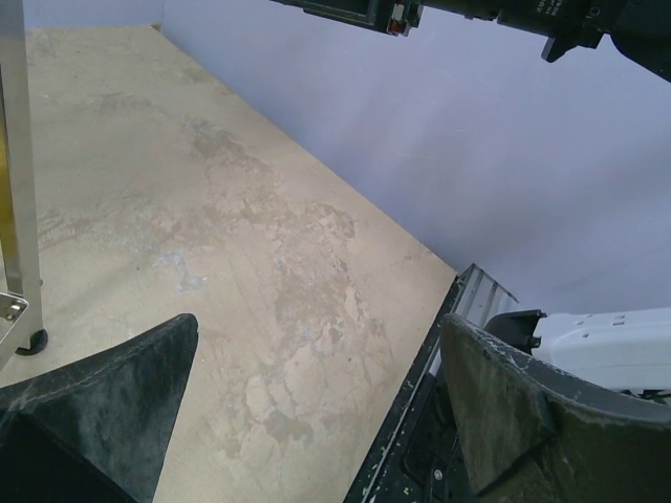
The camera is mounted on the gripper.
When point x=114, y=211 and point x=511, y=177 are compared by distance to the camera, the closer is point x=114, y=211.
Relative to the camera, point x=436, y=423 sits at a depth of 44cm.
Of point x=143, y=484 and point x=371, y=200, the one in front from the camera's view is point x=143, y=484.
The camera is separated from point x=345, y=274 by 54cm.
The estimated depth of point x=515, y=337 from the camera is 38cm.
The estimated distance from point x=114, y=211 to point x=515, y=337 is 43cm.
